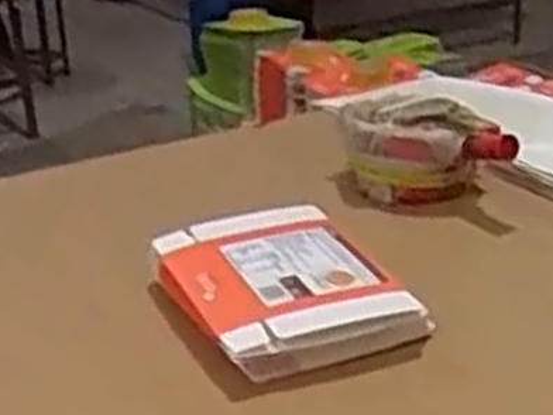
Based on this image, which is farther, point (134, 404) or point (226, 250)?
point (134, 404)

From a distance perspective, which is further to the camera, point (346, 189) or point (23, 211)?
point (23, 211)

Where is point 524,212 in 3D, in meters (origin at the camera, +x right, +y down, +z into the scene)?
(0.368, 0.007, 1.658)

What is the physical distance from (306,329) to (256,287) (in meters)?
0.119

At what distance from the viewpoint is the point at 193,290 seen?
4.288 ft

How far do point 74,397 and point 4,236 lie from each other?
0.988ft

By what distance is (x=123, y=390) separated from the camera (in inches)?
72.98

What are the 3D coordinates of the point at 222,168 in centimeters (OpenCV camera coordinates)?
(-9.4, -6.6, 195.4)

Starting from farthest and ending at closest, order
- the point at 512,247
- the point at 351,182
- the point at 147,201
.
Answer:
the point at 147,201 → the point at 351,182 → the point at 512,247

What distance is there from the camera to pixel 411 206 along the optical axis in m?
1.680

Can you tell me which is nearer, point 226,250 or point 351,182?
point 226,250

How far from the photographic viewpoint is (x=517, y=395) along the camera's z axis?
159.1cm

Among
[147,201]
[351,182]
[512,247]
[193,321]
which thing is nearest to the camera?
[193,321]

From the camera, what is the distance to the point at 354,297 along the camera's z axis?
1241 mm

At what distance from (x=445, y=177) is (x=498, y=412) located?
35.5cm

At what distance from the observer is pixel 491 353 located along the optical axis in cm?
161.0

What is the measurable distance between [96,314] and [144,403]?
172 mm

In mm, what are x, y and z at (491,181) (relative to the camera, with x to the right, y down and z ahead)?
(333, -40, 1735)

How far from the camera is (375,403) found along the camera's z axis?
5.616 ft

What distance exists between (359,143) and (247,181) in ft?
0.969

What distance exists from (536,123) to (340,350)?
99.3cm

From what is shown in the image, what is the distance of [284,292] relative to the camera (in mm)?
1268

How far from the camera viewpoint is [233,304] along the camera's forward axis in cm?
127.6
